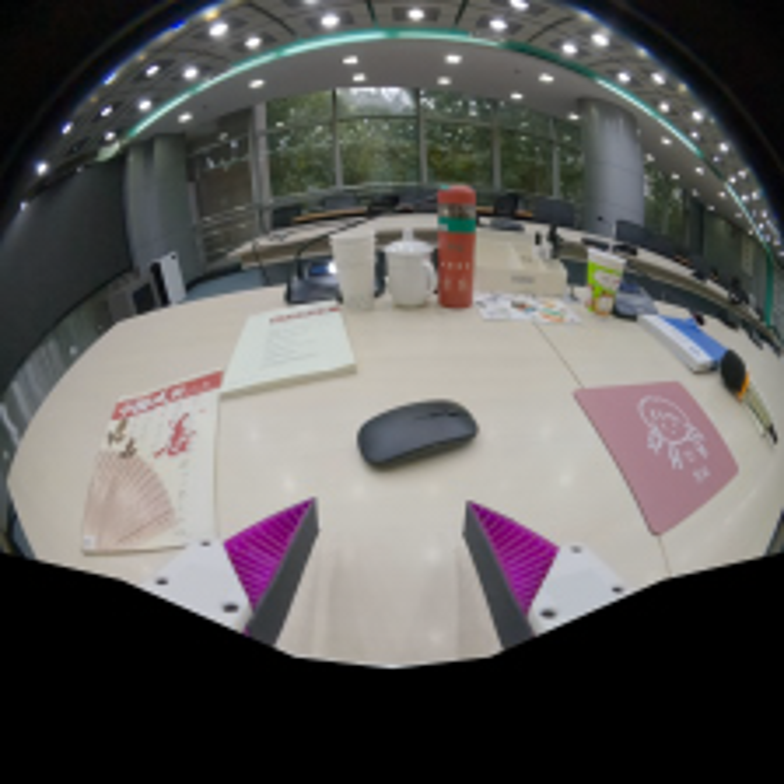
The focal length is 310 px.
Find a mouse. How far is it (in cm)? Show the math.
Position in the image: (425, 428)
Edges: (363, 448), (469, 413)
Apparent size = √((469 − 363)² + (448 − 413)²) = 112 px
Real size ≈ 10.4 cm
Depth = focal length × real size / apparent size = 310 × 10.4 / 112 = 28.8 cm
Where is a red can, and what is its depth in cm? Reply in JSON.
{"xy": [460, 201], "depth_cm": 42.0}
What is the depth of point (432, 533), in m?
0.209
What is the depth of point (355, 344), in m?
0.444
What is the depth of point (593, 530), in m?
0.189
